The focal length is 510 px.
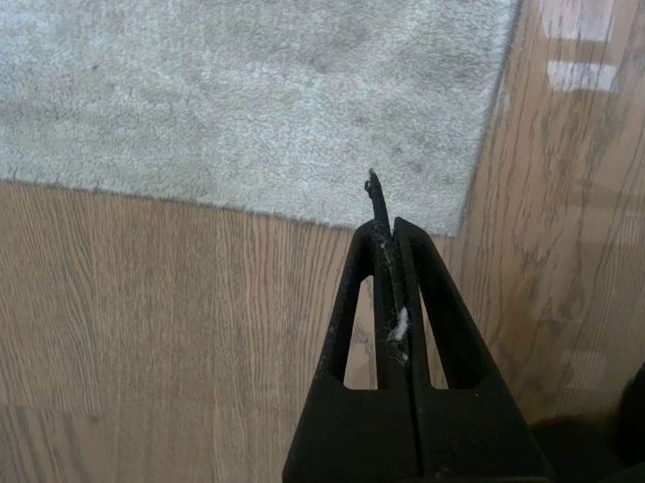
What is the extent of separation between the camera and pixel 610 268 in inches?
18.97

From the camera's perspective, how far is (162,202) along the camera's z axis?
19.34 inches

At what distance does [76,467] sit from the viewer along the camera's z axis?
64.7 centimetres

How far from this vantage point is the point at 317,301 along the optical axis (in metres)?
0.52

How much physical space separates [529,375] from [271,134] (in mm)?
375

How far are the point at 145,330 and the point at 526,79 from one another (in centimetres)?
45.5

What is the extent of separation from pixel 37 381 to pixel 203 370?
0.21 metres

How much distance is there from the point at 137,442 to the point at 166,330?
0.17m

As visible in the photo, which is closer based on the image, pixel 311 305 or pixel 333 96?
pixel 333 96

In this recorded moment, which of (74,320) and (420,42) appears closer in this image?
(420,42)

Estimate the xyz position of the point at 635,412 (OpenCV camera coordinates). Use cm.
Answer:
(32.5, 17.8, 49.6)

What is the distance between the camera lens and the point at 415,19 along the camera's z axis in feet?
1.32

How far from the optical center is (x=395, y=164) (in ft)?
1.44

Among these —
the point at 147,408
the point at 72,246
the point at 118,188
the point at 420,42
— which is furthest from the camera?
the point at 147,408

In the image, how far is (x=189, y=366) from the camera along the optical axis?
566 millimetres

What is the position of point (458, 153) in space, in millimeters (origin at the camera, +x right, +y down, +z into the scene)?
(119, -76, 436)

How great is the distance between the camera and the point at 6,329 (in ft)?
1.89

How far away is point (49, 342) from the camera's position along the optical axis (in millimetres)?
574

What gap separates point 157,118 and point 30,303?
0.27 m

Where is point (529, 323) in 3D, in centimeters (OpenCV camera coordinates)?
(21.7, 8.7, 51.2)

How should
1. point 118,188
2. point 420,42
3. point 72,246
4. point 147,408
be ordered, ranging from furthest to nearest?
1. point 147,408
2. point 72,246
3. point 118,188
4. point 420,42

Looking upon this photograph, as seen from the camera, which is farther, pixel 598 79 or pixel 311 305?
pixel 311 305

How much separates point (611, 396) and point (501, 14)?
0.42m
